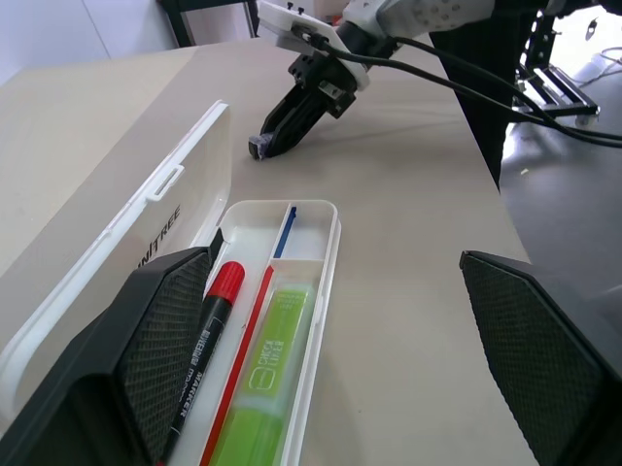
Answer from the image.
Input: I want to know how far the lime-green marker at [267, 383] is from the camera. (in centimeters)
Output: 18.0
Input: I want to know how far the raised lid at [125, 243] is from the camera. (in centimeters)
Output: 15.4
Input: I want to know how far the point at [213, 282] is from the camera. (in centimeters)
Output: 23.7
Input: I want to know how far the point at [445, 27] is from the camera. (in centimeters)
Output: 32.4
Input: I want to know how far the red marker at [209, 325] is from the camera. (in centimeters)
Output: 21.1
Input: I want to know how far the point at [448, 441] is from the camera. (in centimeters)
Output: 16.3
